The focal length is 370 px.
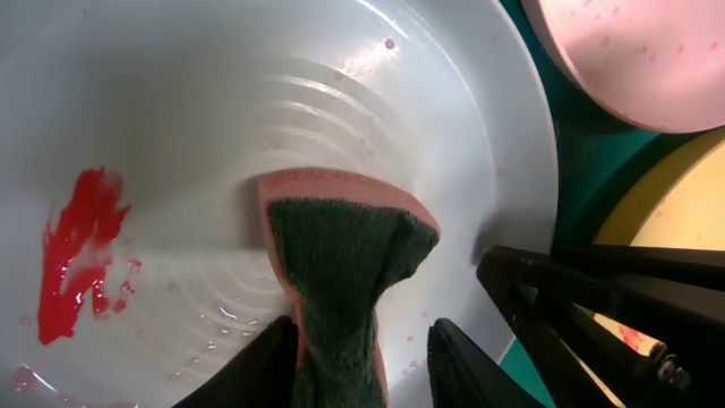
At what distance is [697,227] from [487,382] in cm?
19.5

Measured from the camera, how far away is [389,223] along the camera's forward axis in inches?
3.64

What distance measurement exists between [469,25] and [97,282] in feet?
0.43

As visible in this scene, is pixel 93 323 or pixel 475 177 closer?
pixel 93 323

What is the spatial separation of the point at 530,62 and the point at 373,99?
1.84 inches

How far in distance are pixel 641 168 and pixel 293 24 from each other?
160 millimetres

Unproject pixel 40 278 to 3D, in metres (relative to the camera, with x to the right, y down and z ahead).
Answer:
(-0.088, 0.020, 0.099)

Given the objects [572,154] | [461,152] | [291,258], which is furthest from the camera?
[572,154]

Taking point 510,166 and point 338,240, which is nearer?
point 338,240

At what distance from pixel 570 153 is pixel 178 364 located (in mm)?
165

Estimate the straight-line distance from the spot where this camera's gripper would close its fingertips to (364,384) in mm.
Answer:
16

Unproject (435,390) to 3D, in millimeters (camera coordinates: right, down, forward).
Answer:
(17, 45, 89)

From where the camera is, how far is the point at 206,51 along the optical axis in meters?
0.10

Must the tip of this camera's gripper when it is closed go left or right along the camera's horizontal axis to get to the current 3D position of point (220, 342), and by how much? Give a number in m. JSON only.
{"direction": "left", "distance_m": 0.047}

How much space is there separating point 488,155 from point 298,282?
3.23 inches

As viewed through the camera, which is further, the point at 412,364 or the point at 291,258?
the point at 412,364

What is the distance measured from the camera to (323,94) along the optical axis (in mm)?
108

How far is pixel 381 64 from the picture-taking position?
11.1 centimetres

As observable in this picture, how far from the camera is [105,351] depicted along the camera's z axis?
4.38 inches

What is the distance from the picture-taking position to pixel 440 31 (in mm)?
110

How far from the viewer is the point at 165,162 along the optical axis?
10.0 cm

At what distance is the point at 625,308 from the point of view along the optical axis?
0.318 ft

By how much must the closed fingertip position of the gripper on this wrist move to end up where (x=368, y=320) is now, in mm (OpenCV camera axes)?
(2, -3, 2)

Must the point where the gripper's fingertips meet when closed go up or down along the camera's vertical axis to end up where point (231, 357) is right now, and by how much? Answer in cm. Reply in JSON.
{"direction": "down", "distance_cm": 1.8}

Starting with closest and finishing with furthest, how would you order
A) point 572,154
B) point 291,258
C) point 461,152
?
point 291,258 < point 461,152 < point 572,154

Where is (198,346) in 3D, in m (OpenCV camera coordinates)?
(-0.054, 0.046, 0.120)

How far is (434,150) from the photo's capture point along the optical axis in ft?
0.41
